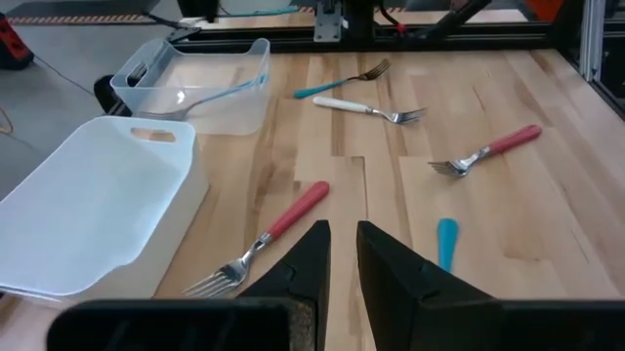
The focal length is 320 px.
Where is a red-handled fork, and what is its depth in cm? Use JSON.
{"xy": [456, 167], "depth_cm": 38.3}
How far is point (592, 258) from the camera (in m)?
0.30
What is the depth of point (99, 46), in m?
2.55
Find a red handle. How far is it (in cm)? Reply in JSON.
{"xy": [317, 191], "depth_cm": 36.6}
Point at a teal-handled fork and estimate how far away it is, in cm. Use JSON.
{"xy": [374, 73], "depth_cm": 53.7}
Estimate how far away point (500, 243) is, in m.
0.32
